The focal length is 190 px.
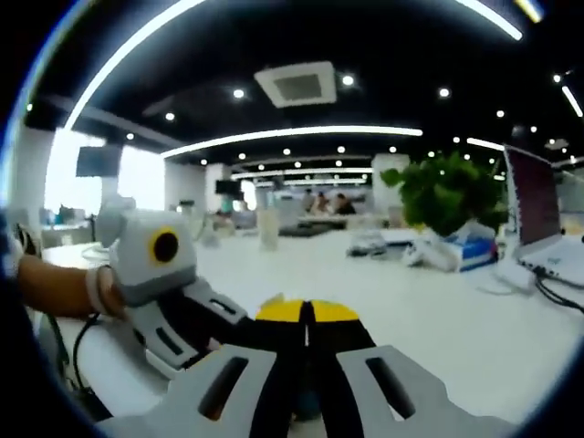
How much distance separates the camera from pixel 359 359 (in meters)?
0.051

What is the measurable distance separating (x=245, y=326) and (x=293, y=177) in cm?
551.7

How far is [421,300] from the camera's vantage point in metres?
0.220

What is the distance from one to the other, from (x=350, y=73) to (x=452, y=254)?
295.8 cm

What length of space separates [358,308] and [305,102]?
3.232m

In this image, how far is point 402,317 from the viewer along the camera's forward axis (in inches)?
7.42

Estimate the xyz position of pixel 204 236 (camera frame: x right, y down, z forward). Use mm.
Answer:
(-350, 89, 631)

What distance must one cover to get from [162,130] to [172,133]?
0.284m

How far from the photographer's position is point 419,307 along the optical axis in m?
0.201

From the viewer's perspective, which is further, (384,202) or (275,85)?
(384,202)

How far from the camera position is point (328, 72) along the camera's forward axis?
6.638 ft

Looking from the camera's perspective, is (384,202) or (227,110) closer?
(227,110)

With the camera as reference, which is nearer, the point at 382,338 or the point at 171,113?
the point at 382,338

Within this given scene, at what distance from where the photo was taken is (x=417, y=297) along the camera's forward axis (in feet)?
0.764

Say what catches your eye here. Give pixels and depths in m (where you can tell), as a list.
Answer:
- green plant (448, 192): 0.328 m
- cable (558, 297)
- open laptop (538, 204)

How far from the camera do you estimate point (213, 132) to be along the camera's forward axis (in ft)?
13.778

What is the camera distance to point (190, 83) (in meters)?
2.212

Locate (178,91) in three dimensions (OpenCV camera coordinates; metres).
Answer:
(-2.121, -2.055, 2.328)
